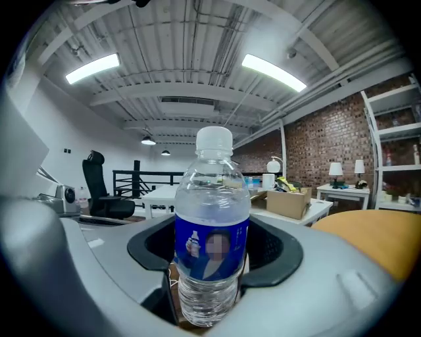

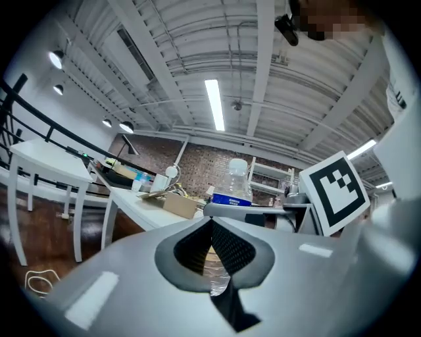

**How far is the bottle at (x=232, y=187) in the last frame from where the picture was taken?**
Approx. 14 cm

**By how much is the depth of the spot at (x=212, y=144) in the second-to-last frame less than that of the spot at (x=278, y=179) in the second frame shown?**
228 cm

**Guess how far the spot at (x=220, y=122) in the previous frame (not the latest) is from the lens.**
Approx. 386 cm

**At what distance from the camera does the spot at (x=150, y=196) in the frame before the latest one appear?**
Approx. 85 cm

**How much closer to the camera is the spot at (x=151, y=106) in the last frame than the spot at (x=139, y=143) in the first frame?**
183 cm

